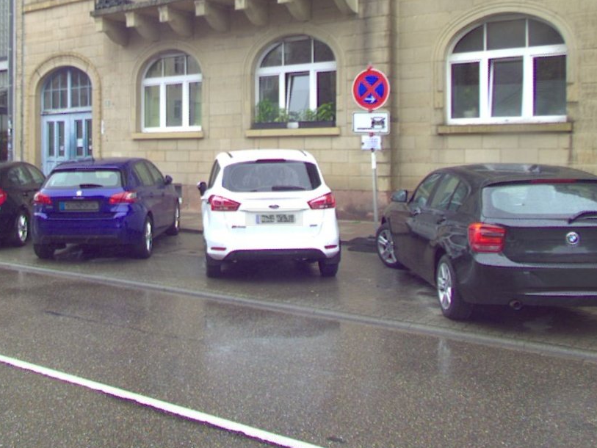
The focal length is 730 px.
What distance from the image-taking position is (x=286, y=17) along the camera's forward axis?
14.9 m

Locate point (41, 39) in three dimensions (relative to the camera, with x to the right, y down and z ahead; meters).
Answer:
(-7.13, -4.99, 19.30)

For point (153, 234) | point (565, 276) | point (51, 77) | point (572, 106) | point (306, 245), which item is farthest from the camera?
point (51, 77)

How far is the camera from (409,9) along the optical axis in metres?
14.1

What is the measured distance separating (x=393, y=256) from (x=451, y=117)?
4664mm

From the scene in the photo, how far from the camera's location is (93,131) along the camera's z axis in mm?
18470

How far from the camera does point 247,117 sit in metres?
15.6

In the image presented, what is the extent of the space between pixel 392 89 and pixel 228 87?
217 inches

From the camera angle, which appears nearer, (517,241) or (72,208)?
(517,241)

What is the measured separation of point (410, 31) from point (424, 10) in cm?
44

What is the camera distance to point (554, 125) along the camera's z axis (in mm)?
13085

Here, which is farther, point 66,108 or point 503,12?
point 66,108

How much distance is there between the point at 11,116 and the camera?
784 inches

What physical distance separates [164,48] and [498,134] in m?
7.51

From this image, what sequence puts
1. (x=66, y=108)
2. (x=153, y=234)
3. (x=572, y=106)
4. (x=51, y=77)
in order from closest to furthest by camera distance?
(x=153, y=234)
(x=572, y=106)
(x=51, y=77)
(x=66, y=108)

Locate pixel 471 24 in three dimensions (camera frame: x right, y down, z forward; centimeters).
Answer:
(305, -350, 1376)

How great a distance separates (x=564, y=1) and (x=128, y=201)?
26.0ft

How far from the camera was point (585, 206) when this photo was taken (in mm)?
6915

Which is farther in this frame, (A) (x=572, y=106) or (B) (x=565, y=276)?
(A) (x=572, y=106)

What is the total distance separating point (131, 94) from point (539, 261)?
12.4 meters

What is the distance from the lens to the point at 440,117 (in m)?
14.0

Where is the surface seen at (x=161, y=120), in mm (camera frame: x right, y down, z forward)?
(-3223, -2349, 17056)

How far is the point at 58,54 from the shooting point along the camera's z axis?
18872mm
